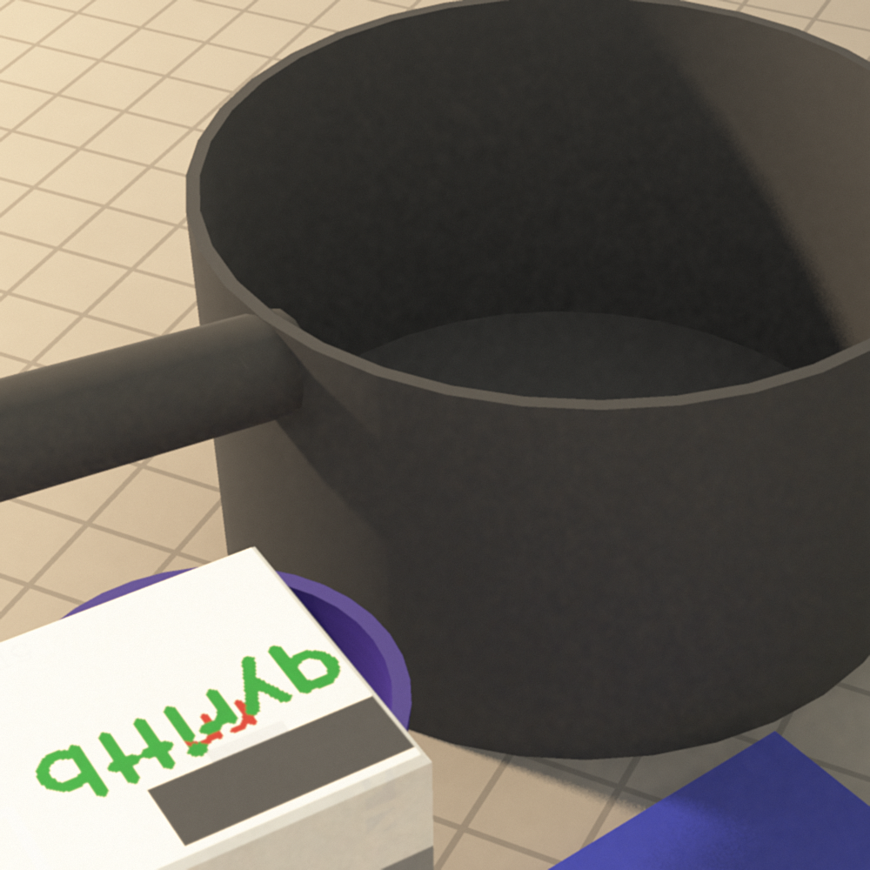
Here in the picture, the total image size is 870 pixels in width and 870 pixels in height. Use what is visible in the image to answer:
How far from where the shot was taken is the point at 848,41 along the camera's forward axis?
29.03 inches

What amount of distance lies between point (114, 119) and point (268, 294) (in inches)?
6.75

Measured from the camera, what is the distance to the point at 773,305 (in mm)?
583

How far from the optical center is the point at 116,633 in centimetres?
23.6

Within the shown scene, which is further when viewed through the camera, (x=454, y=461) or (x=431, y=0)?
(x=431, y=0)

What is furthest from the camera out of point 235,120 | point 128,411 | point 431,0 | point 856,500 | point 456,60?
point 431,0

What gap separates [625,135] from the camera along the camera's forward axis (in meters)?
0.577

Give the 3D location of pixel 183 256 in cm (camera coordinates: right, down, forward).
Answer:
(-7.1, -5.0, 64.1)

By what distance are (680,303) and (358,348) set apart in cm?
8.5

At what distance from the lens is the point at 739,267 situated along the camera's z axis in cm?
58.5

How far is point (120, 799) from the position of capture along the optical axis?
0.713ft

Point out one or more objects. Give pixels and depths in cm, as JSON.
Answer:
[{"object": "pot", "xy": [534, 276], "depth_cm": 60.3}]

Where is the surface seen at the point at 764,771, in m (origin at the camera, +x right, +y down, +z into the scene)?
(0.068, 0.070, 0.473)

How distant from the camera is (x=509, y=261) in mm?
600

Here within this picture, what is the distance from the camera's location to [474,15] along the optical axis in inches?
21.90

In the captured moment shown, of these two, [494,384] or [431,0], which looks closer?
[494,384]

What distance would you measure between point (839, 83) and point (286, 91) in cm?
13.0

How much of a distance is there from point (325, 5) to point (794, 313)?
249 mm
